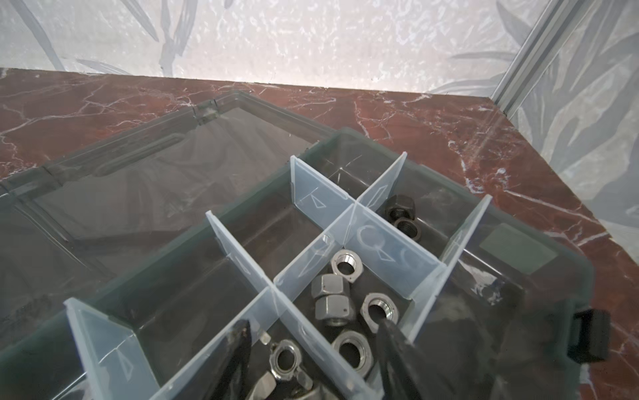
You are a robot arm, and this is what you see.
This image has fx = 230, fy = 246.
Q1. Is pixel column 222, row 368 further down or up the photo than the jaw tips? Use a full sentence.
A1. Pixel column 222, row 368 is further down in the photo.

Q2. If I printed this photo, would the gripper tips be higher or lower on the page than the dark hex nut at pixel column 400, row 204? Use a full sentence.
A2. In the photo, the gripper tips appear lower than the dark hex nut at pixel column 400, row 204.

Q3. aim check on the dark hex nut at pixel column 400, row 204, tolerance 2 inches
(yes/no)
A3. no

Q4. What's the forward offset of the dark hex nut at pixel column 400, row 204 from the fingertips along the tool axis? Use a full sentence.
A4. The forward distance from the fingertips along the tool axis to the dark hex nut at pixel column 400, row 204 is 0.110 meters.

